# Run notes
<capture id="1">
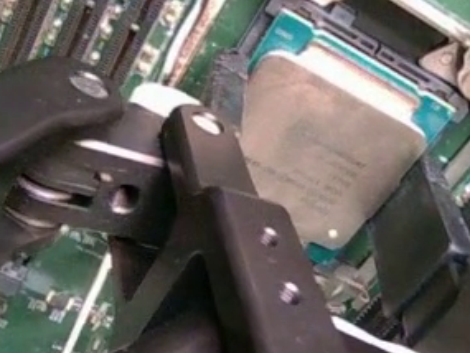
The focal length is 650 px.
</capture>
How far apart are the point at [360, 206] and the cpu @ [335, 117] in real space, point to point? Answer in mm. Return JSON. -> {"answer_mm": 27}
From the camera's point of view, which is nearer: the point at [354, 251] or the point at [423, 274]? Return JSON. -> {"answer": "point at [423, 274]"}
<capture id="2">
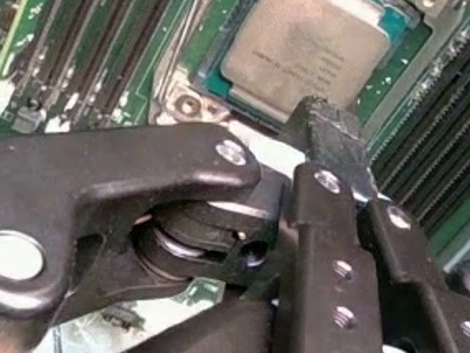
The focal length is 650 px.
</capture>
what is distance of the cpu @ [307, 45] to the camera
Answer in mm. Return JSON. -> {"answer_mm": 201}
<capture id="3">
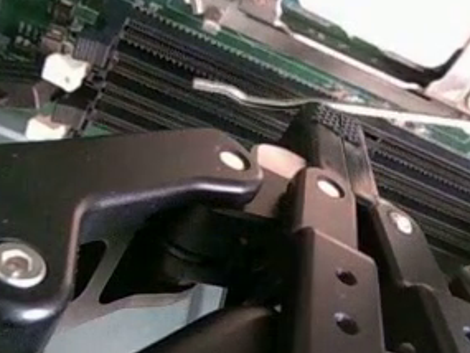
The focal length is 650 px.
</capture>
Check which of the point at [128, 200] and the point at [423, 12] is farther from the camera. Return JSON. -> {"answer": "point at [423, 12]"}
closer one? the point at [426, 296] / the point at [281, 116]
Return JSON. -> {"answer": "point at [426, 296]"}
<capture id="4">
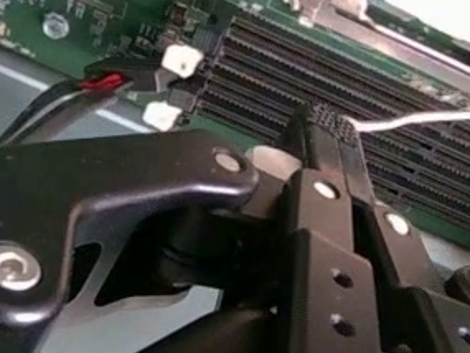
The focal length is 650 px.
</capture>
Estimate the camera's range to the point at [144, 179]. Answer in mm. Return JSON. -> {"answer_mm": 99}
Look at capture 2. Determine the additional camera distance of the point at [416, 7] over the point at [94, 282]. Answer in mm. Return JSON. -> {"answer_mm": 95}
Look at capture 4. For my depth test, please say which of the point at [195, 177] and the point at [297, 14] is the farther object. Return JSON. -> {"answer": "point at [297, 14]"}
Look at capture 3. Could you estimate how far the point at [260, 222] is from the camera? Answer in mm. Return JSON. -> {"answer_mm": 112}
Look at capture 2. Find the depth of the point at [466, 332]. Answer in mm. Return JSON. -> {"answer_mm": 94}
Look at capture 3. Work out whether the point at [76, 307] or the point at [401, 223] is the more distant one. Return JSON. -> {"answer": "point at [401, 223]"}
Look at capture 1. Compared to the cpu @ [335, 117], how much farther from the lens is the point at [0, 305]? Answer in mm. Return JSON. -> {"answer_mm": 52}
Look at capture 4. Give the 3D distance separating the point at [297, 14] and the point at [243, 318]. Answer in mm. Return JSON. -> {"answer_mm": 115}
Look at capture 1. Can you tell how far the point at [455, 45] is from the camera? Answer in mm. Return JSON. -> {"answer_mm": 138}
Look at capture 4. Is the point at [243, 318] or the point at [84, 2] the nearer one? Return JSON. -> {"answer": "point at [243, 318]"}
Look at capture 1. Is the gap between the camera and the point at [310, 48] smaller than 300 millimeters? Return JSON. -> {"answer": true}
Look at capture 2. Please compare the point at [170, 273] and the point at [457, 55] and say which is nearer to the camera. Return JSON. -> {"answer": "point at [170, 273]"}
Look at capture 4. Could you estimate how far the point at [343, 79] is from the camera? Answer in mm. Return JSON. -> {"answer_mm": 188}
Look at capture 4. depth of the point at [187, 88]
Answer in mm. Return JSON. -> {"answer_mm": 183}
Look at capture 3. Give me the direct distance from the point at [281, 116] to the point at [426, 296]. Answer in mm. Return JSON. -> {"answer_mm": 81}
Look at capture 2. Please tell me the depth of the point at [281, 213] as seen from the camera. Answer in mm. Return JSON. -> {"answer_mm": 113}
